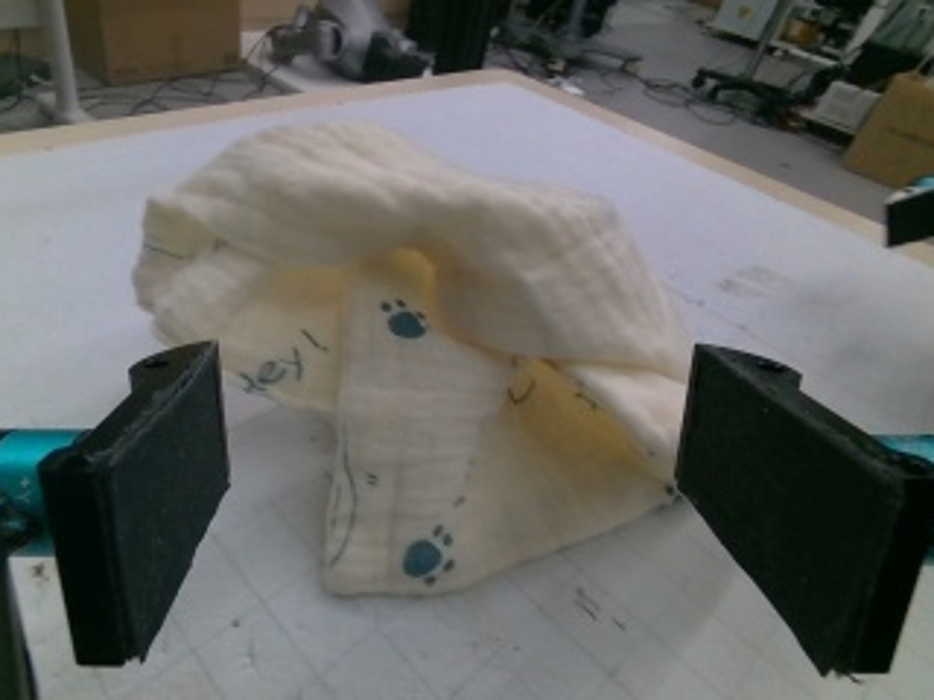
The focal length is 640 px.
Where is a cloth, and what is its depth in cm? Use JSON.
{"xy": [427, 380], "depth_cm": 17.3}
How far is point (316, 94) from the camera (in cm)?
50.2
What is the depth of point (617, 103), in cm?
287.9
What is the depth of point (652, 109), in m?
2.90
